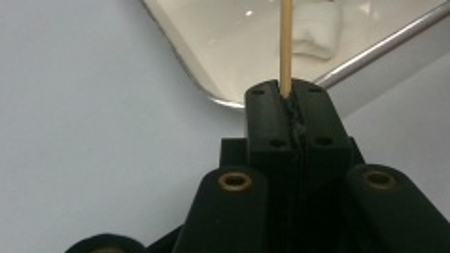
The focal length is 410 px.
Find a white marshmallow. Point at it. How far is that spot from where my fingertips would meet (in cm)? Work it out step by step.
Where the fingertips would meet: pixel (278, 129), depth ~ 11.4 cm
White marshmallow: pixel (318, 16), depth ~ 17.5 cm
Ahead = object depth - fingertip depth = 17.5 - 11.4 = 6.1 cm
Right of the fingertips ~ 2.2 cm
Down from the fingertips ~ -4.4 cm
Straight-line distance = sqrt(ahead**2 + right**2 + down**2) = sqrt(6.1**2 + 2.2**2 + (-4.4)**2) = 7.8 cm
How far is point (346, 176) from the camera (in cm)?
7.4
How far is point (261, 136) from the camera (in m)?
0.082
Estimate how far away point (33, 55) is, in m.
0.220
